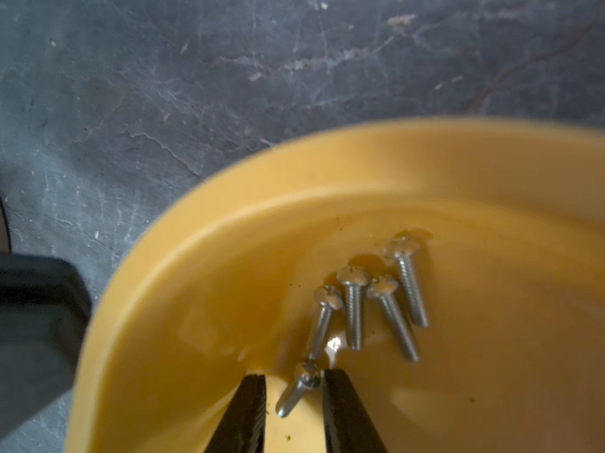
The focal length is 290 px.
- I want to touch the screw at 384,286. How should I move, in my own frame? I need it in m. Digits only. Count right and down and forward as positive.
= (0.025, -0.036, 0.006)
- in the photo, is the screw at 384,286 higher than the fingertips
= yes
